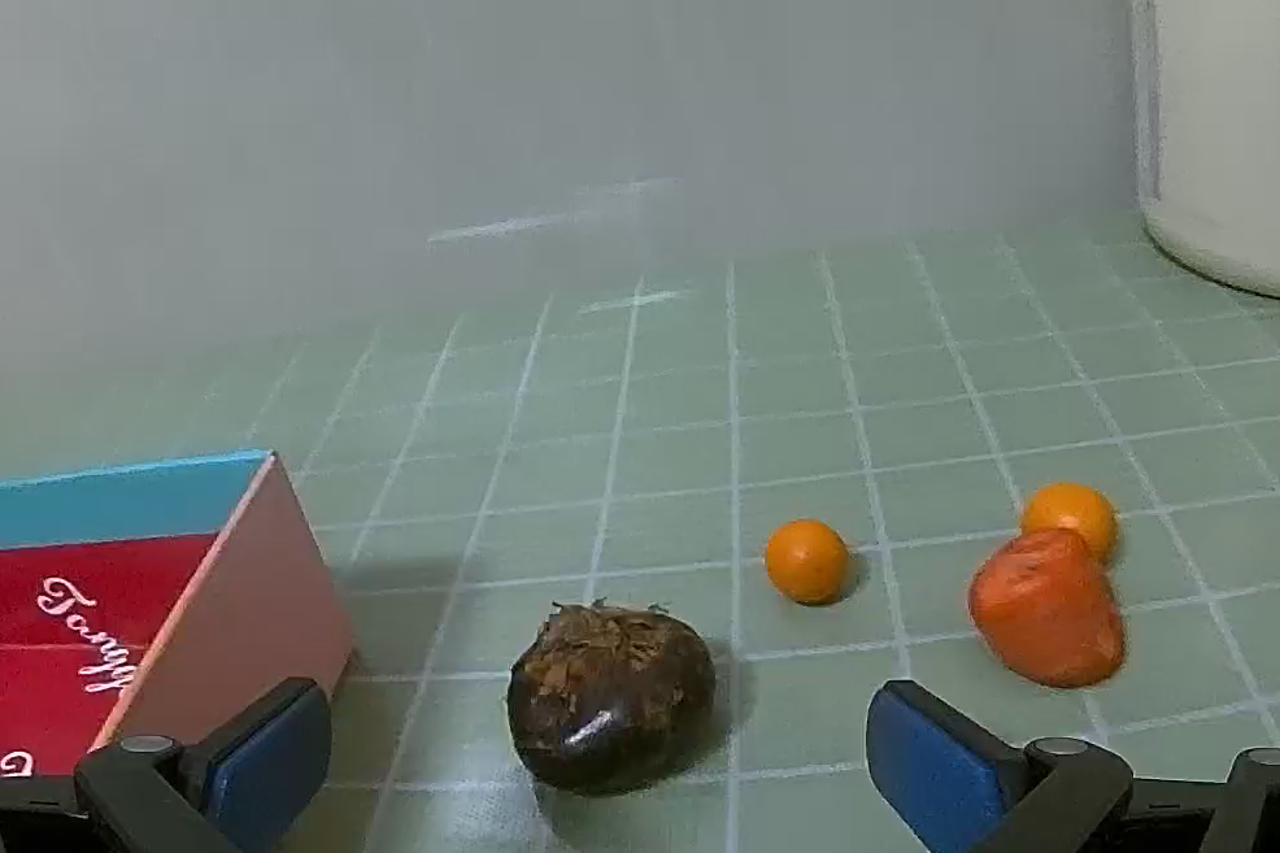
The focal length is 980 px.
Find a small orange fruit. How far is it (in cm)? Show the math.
Position in the image: (806, 556)
Endpoints: (763, 561), (848, 561)
Apparent span = 848 - 763 = 85 px
True span: about 1.9 cm
Distance from the camera = focal length * true span / apparent span = 980 * 1.9 / 85 = 21.9 cm
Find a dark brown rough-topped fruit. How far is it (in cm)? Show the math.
Position in the image: (612, 690)
Endpoints: (509, 688), (709, 711)
Apparent span = sqrt((709 - 509)^2 + (711 - 688)^2) = 201 px
True span: about 3.9 cm
Distance from the camera = focal length * true span / apparent span = 980 * 3.9 / 201 = 19.0 cm
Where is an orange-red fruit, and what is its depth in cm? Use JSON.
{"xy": [1044, 608], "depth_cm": 17.6}
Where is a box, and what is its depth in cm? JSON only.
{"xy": [34, 619], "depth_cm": 24.9}
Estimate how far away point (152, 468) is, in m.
0.211
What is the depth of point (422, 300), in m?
0.475
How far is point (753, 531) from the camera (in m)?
0.244
